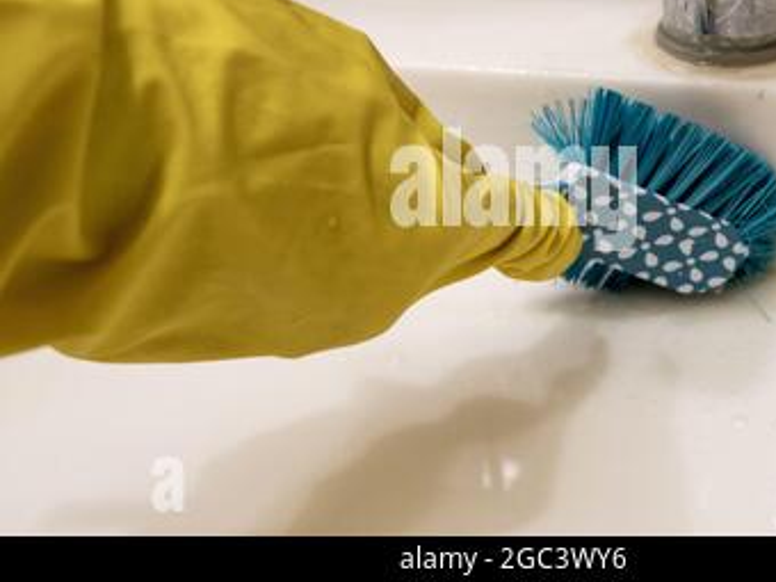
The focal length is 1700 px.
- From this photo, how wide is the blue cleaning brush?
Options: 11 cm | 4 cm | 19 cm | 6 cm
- 6 cm
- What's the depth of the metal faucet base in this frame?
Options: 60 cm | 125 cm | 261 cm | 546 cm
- 60 cm
